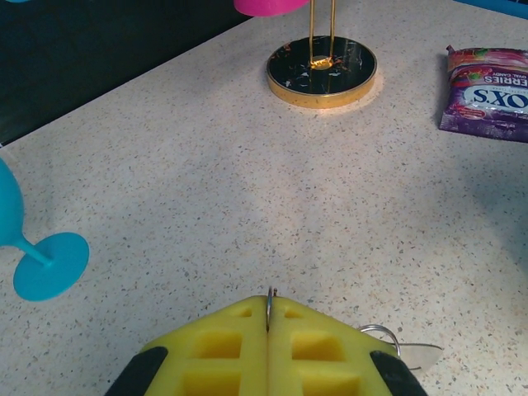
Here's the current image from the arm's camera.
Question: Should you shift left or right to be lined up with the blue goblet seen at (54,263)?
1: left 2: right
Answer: 1

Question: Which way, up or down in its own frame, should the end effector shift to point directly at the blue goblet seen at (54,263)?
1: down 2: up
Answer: 1

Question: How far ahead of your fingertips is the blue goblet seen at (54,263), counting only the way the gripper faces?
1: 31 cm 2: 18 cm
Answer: 2

